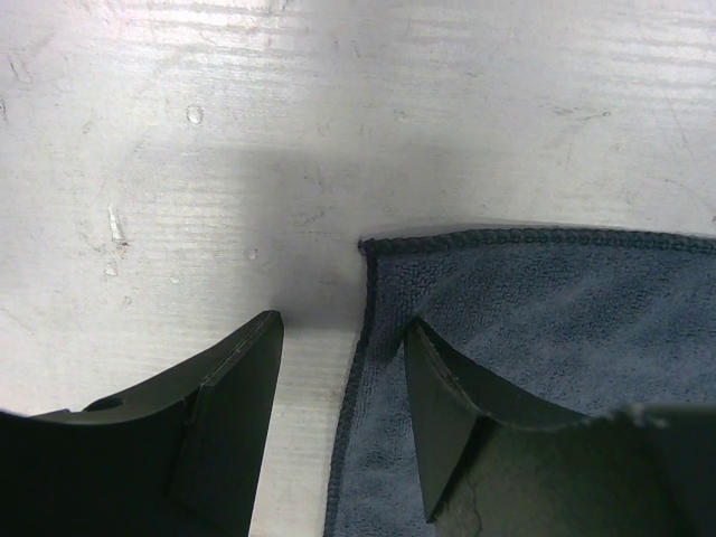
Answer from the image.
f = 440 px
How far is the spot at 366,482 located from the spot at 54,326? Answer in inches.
Roughly 5.4 inches.
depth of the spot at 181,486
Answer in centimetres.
The camera is 7.0 centimetres from the spot at 181,486.
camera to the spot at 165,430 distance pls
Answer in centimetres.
Its depth is about 6.4 centimetres.
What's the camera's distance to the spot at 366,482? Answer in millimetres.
The camera is 192 millimetres from the spot at 366,482.
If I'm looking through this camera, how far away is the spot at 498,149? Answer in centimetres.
It's roughly 12.6 centimetres from the lens.
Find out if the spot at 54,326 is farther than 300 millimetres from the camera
no
